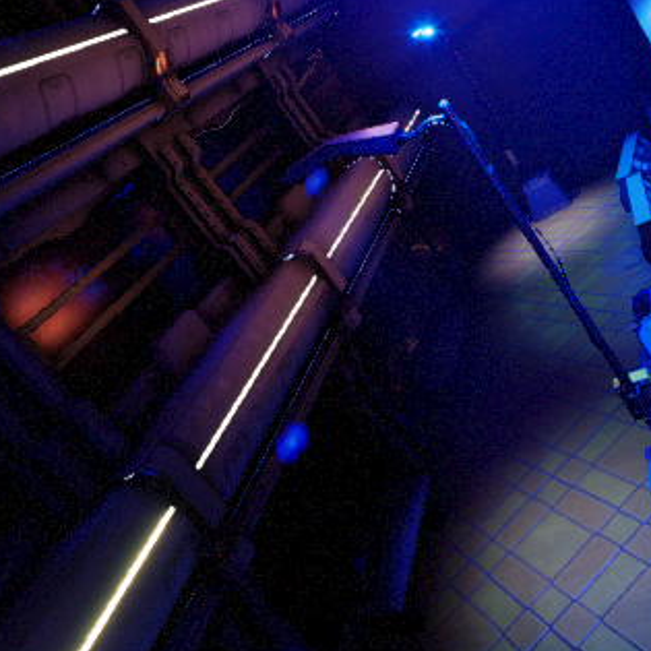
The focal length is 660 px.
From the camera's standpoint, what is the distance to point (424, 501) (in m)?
10.5

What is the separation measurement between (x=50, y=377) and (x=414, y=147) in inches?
483

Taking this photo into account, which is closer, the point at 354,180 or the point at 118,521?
the point at 118,521

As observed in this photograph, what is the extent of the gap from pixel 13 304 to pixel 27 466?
2102mm

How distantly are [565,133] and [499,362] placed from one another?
8.12 metres

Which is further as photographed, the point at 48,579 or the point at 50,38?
the point at 50,38

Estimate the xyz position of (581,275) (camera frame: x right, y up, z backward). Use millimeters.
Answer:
(5500, 1111, -14408)

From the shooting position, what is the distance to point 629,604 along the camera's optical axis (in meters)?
7.83

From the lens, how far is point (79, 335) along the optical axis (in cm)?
827

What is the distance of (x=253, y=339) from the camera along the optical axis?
9048 mm

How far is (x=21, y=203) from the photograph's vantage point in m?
7.85

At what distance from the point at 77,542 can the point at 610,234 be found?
13040mm

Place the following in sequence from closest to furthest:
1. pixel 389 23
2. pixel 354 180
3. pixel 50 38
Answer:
pixel 50 38, pixel 354 180, pixel 389 23

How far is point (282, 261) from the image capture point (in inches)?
430

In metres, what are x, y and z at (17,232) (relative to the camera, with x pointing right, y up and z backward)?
(-3.82, 1.17, -8.01)

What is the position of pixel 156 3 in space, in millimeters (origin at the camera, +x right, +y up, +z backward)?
(-2773, 5268, -10428)

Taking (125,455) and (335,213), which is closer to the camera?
(125,455)

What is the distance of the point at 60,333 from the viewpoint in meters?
8.13

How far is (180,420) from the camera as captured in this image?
7.66 metres

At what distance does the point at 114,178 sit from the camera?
959cm

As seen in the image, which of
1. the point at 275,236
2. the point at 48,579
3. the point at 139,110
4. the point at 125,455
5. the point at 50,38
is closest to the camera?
the point at 48,579

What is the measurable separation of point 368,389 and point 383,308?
3.08m

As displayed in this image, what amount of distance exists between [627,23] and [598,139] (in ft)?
10.0
